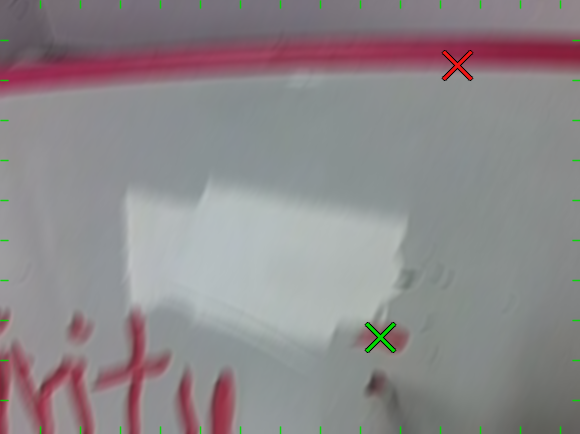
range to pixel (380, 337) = 13.9 centimeters
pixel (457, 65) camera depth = 13.2 centimeters
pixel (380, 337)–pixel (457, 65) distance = 5.6 centimeters
